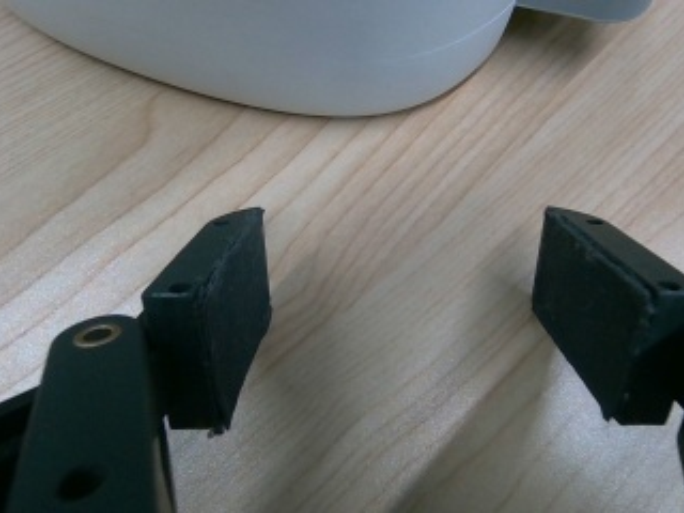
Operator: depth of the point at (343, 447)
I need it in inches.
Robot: 3.6 in
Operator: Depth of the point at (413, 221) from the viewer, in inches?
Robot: 4.5 in
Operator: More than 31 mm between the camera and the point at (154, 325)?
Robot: yes
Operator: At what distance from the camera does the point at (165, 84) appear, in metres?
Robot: 0.138 m
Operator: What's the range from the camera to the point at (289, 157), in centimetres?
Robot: 12.5 cm
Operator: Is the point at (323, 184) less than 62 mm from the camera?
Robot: no
